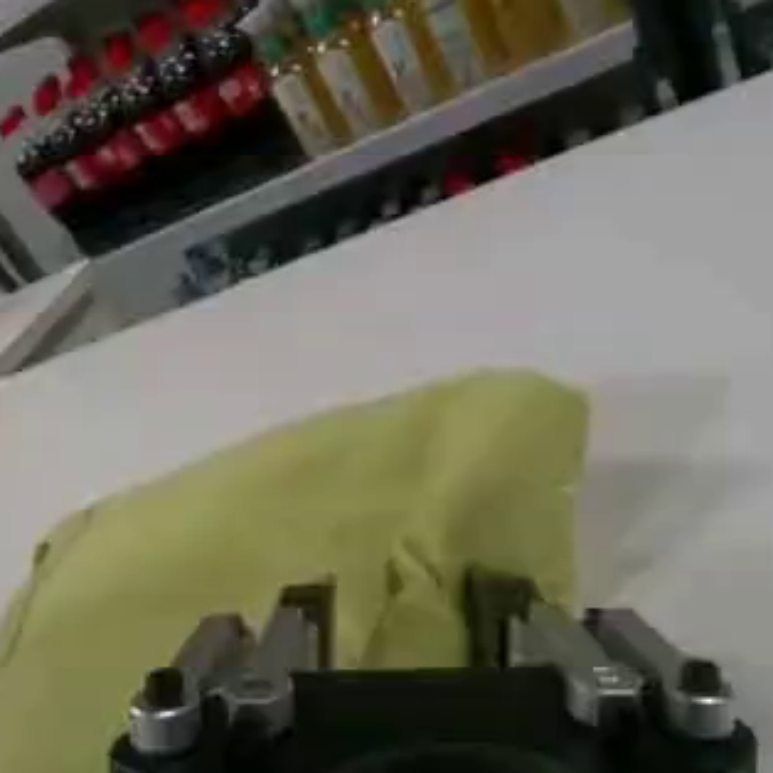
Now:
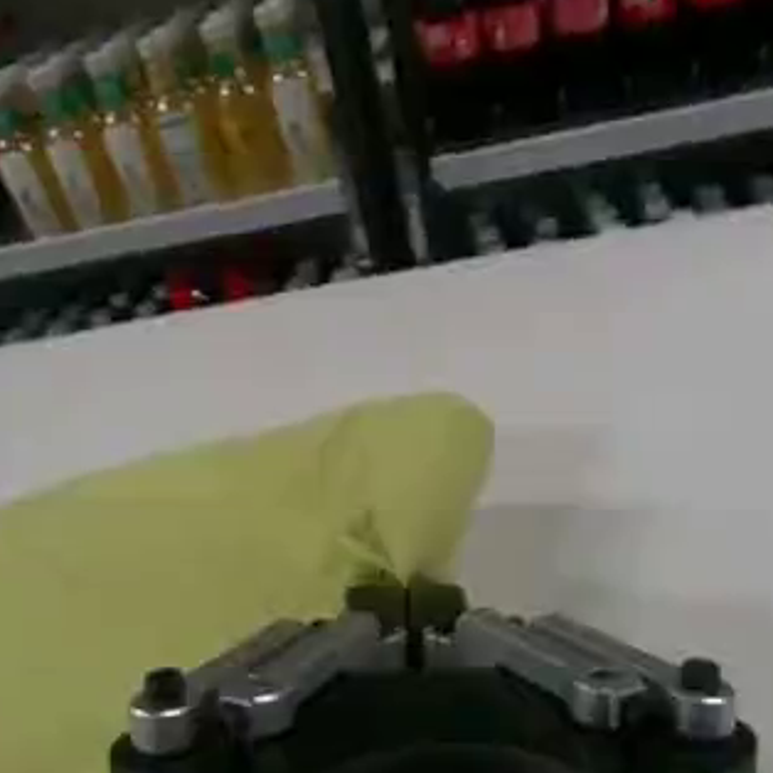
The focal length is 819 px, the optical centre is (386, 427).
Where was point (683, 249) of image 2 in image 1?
out of view
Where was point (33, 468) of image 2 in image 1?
[492, 310]
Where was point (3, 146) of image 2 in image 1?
[276, 72]
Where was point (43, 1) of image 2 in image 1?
out of view
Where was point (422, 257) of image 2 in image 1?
[732, 86]
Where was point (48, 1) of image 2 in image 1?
out of view
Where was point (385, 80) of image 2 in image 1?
out of view
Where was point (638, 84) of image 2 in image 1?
out of view
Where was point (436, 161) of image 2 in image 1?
out of view
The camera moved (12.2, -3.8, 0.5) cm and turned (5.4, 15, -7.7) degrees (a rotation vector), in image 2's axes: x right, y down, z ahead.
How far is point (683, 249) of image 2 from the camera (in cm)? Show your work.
Match in image 1: out of view, so can't triangulate
Depth ~ 44.0 cm
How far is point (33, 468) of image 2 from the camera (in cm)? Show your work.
Match in image 1: (492, 310)
Lens distortion: small
Without the rotation = (492, 310) rotated by (-5.4, -15, 7.7) degrees = (286, 389)
Shift in x = 286 - 33 = 253 px
Pixels from centre = 286 - 386 = -100 px
Depth = (focal length * move right - pixels from centre * move ahead) / shift = (819 * 12.2 - (-100) * 0.5) / 253 = (9991.8 - (-50)) / 253 = 10041.8 / 253 = 39.7 cm
